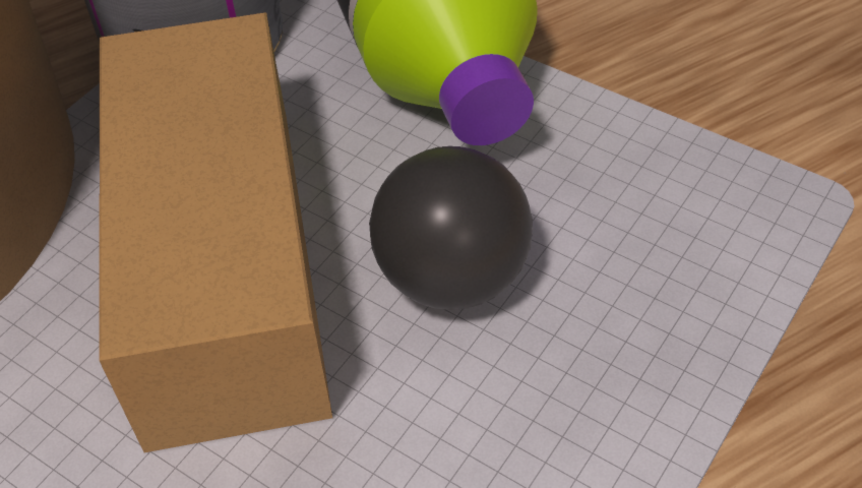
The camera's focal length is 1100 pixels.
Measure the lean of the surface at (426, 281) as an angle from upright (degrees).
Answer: 10 degrees
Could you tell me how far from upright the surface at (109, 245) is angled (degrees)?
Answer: 90 degrees
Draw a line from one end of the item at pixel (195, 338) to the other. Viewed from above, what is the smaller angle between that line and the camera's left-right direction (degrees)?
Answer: 79 degrees
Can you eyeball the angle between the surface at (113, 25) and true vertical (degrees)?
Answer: 0 degrees
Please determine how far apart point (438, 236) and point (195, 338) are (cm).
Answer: 7.7 cm
